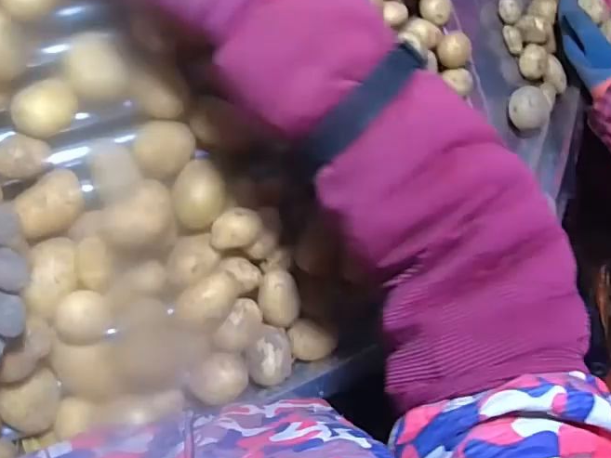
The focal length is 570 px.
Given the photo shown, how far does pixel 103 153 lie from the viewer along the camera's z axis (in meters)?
0.44

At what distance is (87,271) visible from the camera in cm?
40.7

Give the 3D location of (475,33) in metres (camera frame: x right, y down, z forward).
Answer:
(0.228, -0.228, 0.677)

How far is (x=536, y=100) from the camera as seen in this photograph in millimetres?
623

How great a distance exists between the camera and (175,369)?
0.45 meters

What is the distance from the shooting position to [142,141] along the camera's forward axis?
43.9 cm

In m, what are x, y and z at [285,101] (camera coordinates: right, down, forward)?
(-0.010, -0.070, 0.312)

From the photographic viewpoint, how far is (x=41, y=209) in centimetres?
38.9

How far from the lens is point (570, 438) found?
227 millimetres

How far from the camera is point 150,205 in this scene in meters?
0.40

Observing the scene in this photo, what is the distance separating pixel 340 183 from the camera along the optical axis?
317mm
